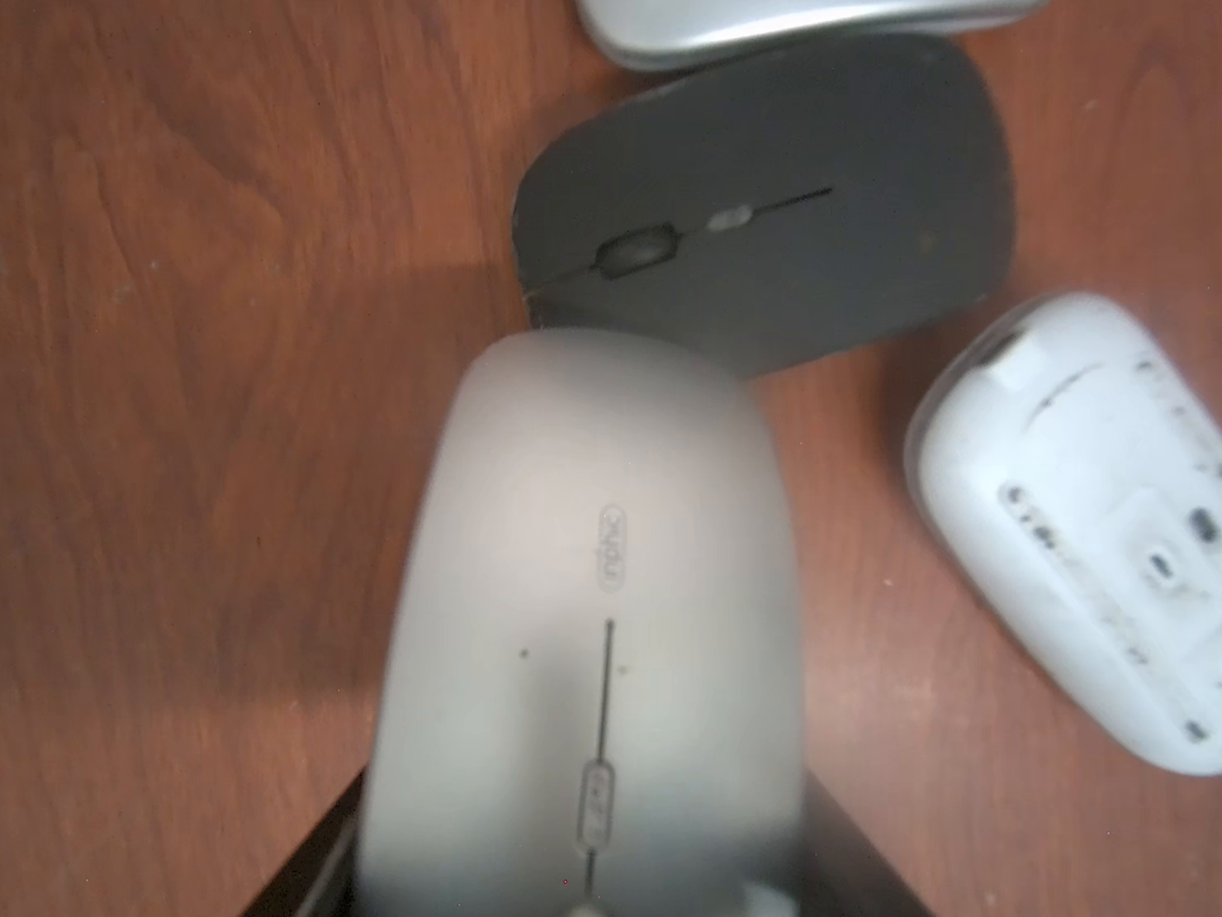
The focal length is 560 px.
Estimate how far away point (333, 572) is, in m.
0.131
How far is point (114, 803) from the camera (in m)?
0.132
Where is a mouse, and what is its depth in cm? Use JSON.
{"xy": [775, 212], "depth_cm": 10.5}
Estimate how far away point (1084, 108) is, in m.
0.133
